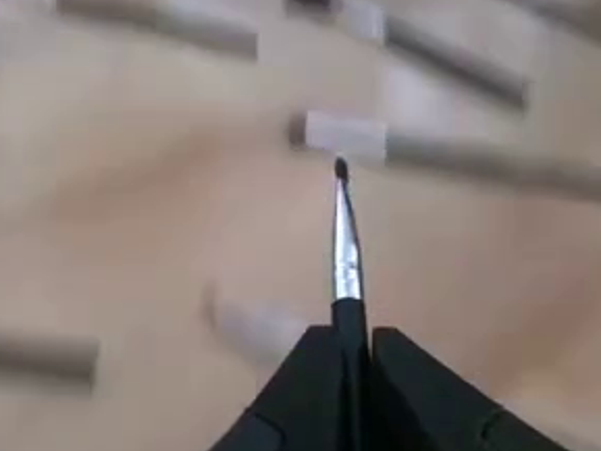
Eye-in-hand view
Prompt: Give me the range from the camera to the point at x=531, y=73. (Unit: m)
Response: roughly 0.335 m

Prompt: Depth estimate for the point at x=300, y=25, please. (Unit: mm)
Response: roughly 342 mm

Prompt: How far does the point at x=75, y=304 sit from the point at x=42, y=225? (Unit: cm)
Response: roughly 3.5 cm

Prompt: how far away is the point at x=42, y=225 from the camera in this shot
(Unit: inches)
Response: roughly 7.7 in

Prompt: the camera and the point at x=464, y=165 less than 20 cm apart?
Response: nope

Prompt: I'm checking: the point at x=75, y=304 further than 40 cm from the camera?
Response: nope

